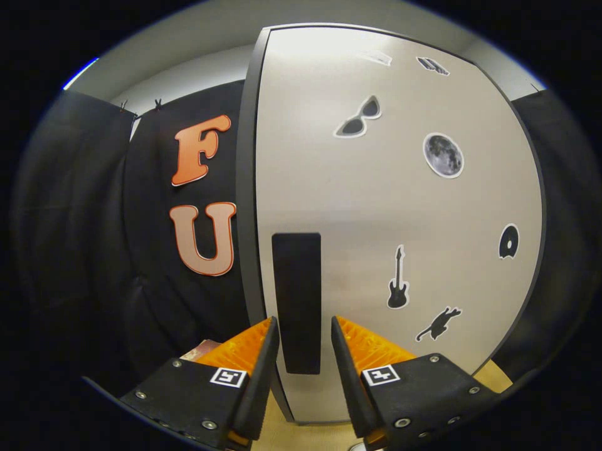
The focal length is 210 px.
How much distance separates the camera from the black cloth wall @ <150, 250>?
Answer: 0.733 m
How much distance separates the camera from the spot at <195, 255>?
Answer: 0.730 m
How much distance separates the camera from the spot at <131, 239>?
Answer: 0.678 m
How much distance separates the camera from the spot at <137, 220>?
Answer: 0.708 m
